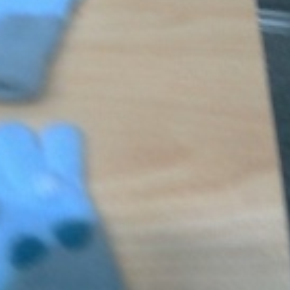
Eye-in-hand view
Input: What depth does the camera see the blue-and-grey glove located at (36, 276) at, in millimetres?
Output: Roughly 162 millimetres.
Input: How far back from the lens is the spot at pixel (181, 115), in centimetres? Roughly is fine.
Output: It's about 23 centimetres away.
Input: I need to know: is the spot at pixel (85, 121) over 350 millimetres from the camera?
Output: no
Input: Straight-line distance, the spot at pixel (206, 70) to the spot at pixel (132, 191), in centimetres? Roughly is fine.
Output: About 9 centimetres.
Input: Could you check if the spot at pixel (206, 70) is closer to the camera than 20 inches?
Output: yes
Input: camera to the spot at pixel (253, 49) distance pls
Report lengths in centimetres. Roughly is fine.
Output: Around 26 centimetres.
